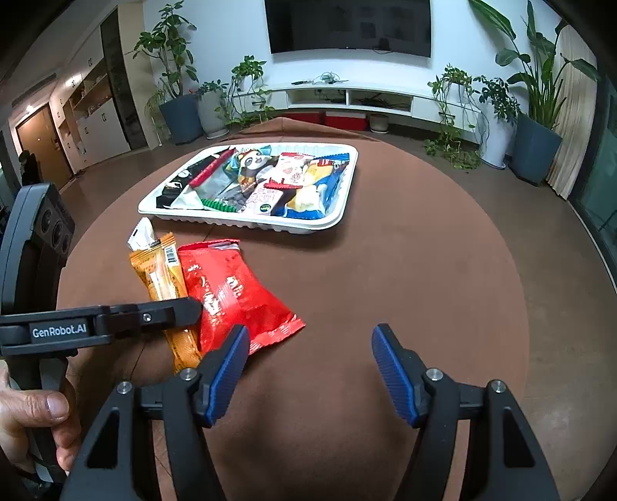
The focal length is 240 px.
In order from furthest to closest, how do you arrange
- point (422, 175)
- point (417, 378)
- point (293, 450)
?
point (422, 175)
point (293, 450)
point (417, 378)

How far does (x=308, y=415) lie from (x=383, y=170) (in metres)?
0.33

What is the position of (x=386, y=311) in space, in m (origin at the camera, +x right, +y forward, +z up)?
(0.061, 0.176, -0.035)

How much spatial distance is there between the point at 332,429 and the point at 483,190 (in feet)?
5.30

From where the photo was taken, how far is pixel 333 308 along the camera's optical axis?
0.18m

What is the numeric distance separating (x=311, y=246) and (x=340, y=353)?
0.11 metres

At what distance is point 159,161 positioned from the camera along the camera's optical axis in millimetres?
1832

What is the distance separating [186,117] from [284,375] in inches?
100.70

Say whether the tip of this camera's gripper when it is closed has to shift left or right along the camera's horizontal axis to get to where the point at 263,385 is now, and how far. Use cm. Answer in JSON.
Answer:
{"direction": "left", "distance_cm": 3.1}

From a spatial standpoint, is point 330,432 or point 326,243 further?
point 326,243

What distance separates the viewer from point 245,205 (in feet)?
0.81

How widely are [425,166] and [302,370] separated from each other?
361 mm

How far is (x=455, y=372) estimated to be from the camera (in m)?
0.14

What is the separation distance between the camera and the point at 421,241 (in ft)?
0.74

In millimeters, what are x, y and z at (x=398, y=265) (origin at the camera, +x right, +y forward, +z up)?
(82, 205, 1)

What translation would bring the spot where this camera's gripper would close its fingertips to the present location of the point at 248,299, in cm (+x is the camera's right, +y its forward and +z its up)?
(-4.2, 2.7, 1.5)

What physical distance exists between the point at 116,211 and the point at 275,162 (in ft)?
1.07

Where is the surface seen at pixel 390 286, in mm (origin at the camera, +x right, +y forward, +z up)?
(68, 191, -16)

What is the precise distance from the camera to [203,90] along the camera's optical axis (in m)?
1.56

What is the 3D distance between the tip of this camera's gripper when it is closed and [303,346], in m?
0.04

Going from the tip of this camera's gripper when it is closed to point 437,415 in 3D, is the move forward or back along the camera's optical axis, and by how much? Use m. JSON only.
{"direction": "back", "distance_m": 0.078}

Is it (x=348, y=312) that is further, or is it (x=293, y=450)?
(x=348, y=312)

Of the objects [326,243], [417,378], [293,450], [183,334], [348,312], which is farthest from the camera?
[326,243]

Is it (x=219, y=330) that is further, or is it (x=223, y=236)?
(x=223, y=236)

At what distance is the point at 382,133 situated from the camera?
66.49 inches

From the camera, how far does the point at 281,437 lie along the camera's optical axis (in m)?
0.12

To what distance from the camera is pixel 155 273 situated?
14.6 centimetres
